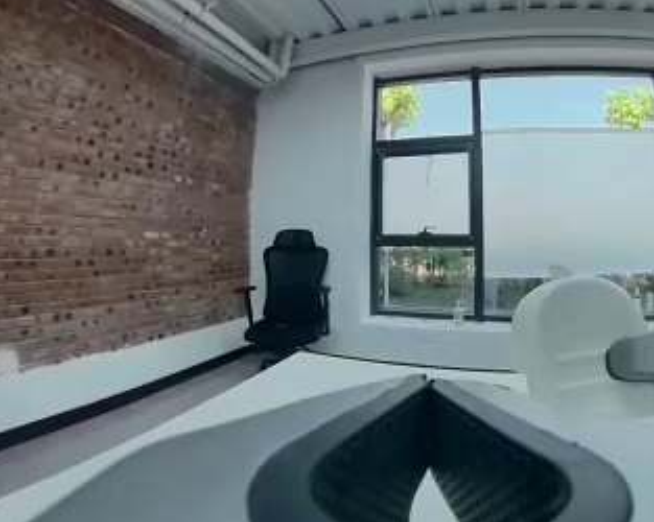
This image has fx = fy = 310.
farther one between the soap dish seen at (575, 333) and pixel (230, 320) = Pixel (230, 320)
